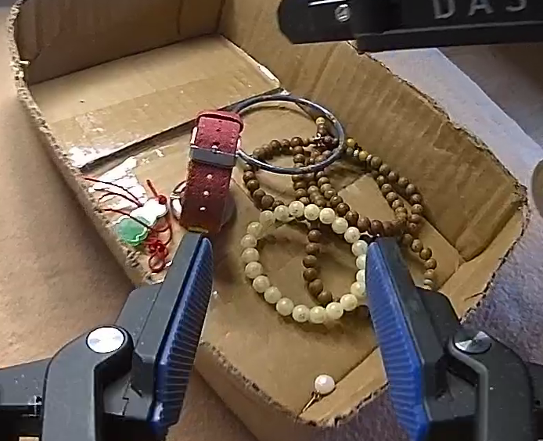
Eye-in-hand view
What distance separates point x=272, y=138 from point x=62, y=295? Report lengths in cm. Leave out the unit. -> 15.4
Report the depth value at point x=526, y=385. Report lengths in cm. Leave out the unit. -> 7.1
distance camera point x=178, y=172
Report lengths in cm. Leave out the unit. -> 25.7
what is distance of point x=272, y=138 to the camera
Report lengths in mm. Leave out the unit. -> 288
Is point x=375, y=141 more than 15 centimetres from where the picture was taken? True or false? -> True
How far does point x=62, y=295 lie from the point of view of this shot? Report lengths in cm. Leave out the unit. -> 20.4
